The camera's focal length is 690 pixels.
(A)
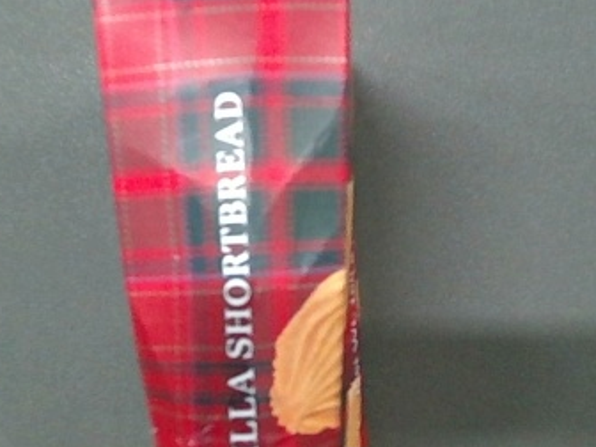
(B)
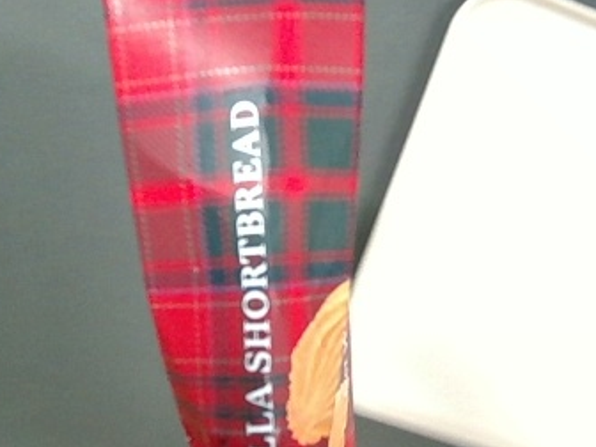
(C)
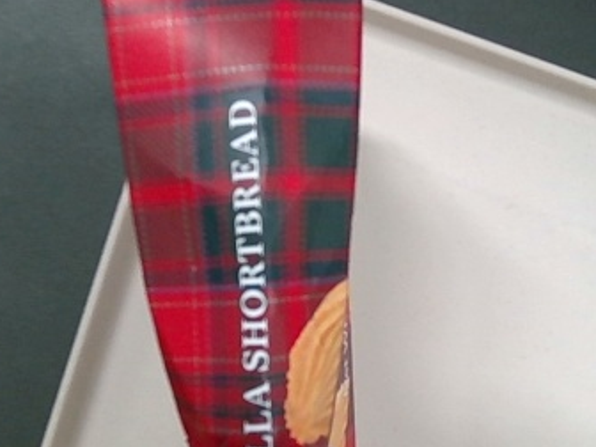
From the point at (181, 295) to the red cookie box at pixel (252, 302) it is 1 cm.
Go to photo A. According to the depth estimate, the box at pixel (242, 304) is 10 cm from the camera.
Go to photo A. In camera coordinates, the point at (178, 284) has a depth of 10 cm.
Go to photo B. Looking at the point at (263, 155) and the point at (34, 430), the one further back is the point at (34, 430).
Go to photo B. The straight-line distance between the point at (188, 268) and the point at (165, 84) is 2 cm.
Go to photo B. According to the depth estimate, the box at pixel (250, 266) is 9 cm from the camera.
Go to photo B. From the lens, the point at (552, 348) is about 42 cm away.
